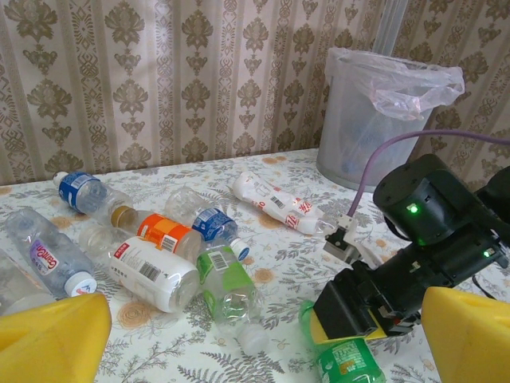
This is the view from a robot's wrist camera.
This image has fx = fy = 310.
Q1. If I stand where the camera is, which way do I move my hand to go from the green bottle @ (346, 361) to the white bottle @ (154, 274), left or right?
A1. Left

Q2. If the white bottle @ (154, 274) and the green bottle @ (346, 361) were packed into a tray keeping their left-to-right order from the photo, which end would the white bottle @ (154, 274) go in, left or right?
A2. Left

